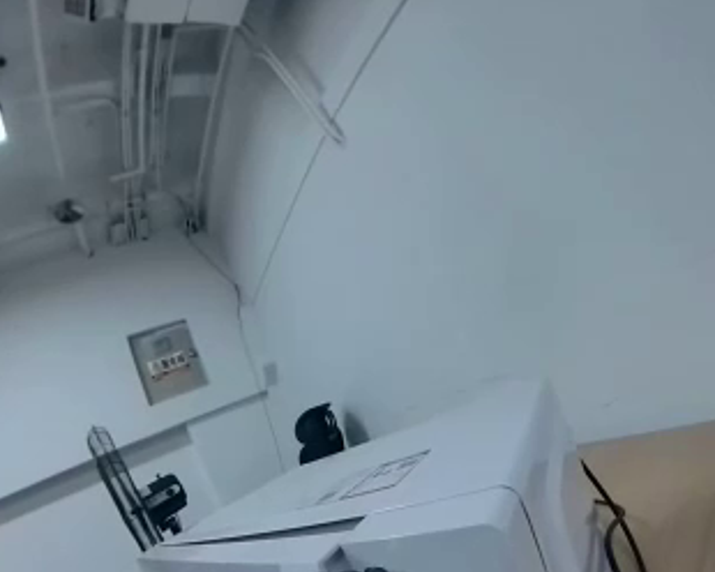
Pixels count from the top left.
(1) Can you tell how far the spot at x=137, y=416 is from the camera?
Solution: Close to 2.221 meters.
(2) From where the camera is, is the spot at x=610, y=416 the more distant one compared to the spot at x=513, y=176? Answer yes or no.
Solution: No
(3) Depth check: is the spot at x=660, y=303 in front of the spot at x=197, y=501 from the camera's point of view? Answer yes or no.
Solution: Yes
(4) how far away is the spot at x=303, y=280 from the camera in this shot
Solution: 2.014 meters or so.
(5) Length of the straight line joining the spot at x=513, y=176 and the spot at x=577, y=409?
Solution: The distance is about 0.665 meters.
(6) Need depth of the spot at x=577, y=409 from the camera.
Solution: Its depth is about 0.834 meters.
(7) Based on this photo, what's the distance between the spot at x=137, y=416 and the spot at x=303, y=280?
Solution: About 1.642 meters apart.
